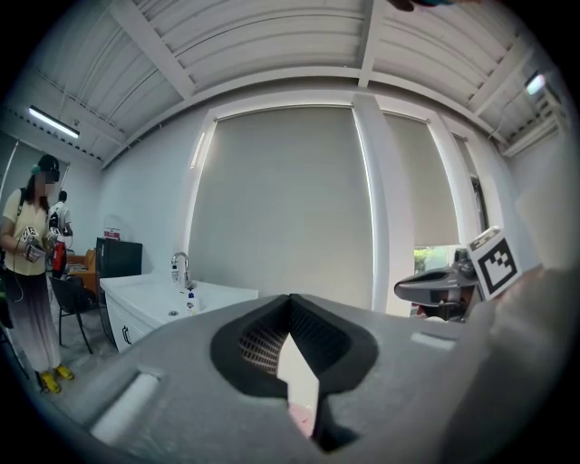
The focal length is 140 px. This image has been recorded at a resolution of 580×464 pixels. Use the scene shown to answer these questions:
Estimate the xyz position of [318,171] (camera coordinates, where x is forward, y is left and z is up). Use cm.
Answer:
(101.9, -22.3, 45.2)

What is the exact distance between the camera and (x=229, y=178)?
110.2 centimetres

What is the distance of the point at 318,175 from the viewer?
1.015 meters

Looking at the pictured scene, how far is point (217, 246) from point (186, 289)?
1.316 feet

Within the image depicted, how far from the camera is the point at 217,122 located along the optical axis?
1257mm

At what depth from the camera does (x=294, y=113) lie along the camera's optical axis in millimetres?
1145

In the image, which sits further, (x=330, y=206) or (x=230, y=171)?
(x=230, y=171)

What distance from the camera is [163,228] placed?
968 millimetres

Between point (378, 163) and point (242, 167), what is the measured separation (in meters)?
1.092

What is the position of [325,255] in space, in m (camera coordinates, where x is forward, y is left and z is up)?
(0.923, -0.247, -0.184)

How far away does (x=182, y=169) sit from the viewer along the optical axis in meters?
1.040

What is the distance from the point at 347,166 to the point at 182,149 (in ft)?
5.353

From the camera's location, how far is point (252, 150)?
3.676ft

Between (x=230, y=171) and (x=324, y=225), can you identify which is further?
(x=230, y=171)

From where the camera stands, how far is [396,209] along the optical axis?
2.515ft

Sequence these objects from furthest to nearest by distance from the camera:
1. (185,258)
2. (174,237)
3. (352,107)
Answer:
1. (352,107)
2. (174,237)
3. (185,258)

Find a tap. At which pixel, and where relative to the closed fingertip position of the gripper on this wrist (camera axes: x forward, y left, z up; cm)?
(186,272), offset (66.9, 72.1, -24.6)

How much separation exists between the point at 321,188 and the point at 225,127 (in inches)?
50.49
